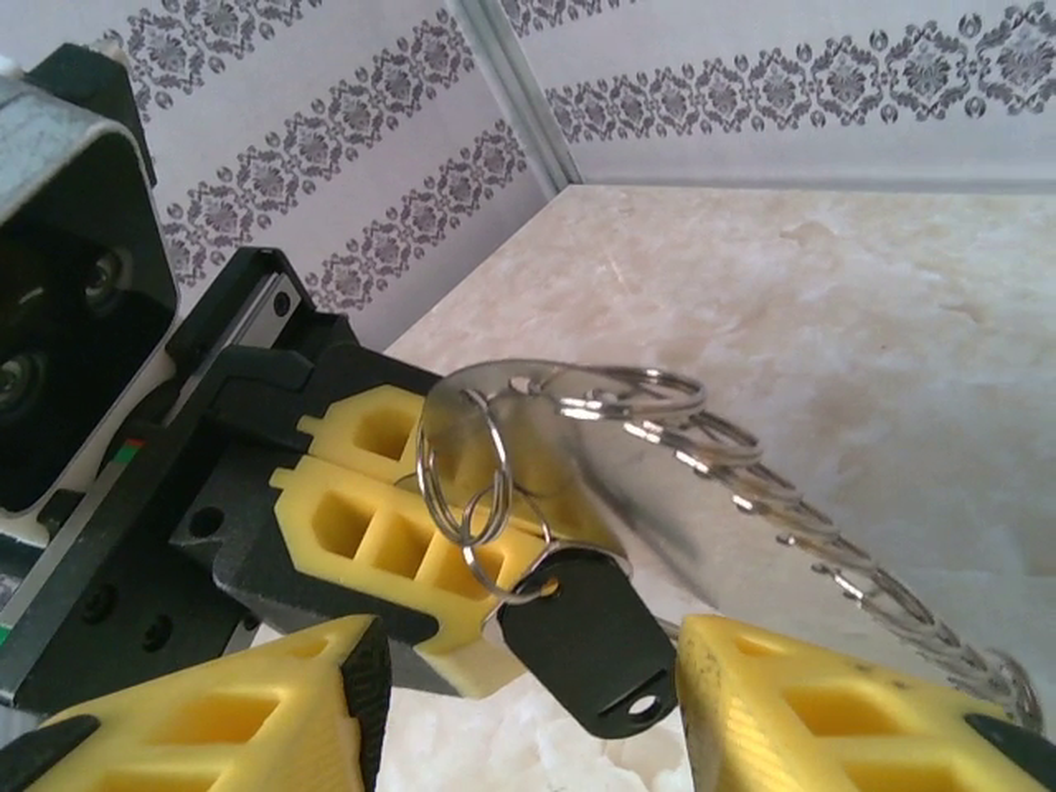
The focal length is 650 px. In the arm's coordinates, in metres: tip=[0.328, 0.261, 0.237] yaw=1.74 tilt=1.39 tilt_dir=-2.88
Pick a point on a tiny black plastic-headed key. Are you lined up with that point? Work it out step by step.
Tiny black plastic-headed key: pixel (588, 639)
Going straight down, the gripper lands at: (589, 709)
Gap right in the picture: about 0.003 m
Gap up in the picture: about 0.009 m
Picture right, in the arm's axes = (cos(yaw), sin(yaw)) = (cos(1.74), sin(1.74)) = (-0.168, 0.986)
Picture up, in the arm's axes = (-sin(yaw), cos(yaw)) = (-0.986, -0.168)
Move = gap right * picture right + gap up * picture up = 0.003 * (-0.168, 0.986) + 0.009 * (-0.986, -0.168) = (-0.009, 0.001) m
Goal = tip + move = (0.328, 0.261) + (-0.009, 0.001) = (0.319, 0.262) m
Length of the move = sqrt((-0.009)^2 + 0.001^2) = 0.009 m
Lined up (within 0.02 m)? 0.009 < 0.02, so yes
